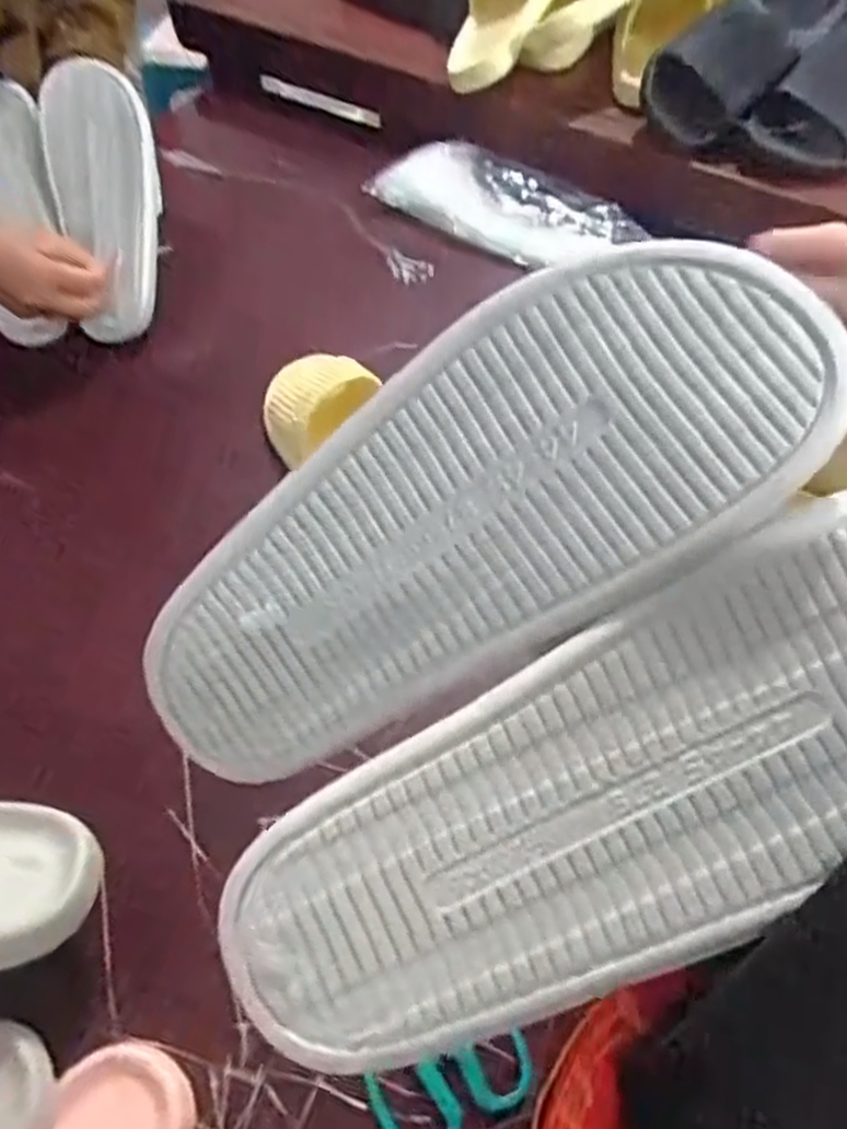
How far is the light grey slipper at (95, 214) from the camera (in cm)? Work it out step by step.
Opposite edges: (82, 57), (138, 338)
Real span across the line of sight ~ 28.2 cm
Span in pixels = sqrt((138 - 82)**2 + (338 - 57)**2) = 287 px
Focal length ~ 820 px
Distance = focal length * real span / span in pixels = 820 * 28.2 / 287 = 80.6 cm
